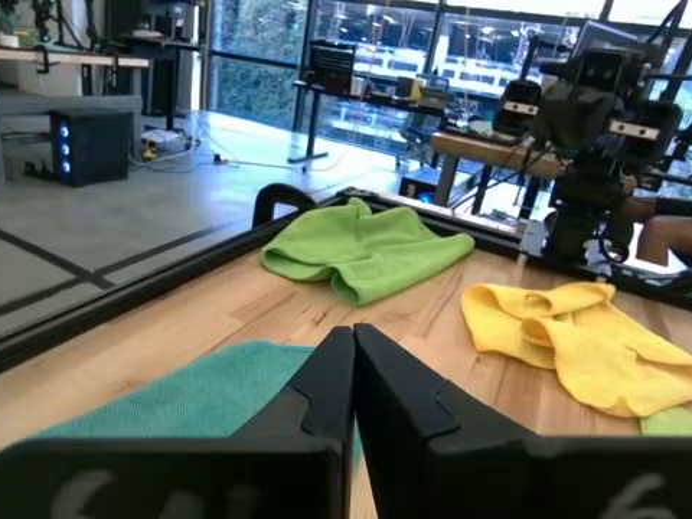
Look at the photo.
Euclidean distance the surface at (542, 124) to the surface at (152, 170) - 12.2 ft
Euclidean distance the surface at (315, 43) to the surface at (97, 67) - 6.0 ft
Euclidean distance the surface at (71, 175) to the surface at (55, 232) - 2.7 ft
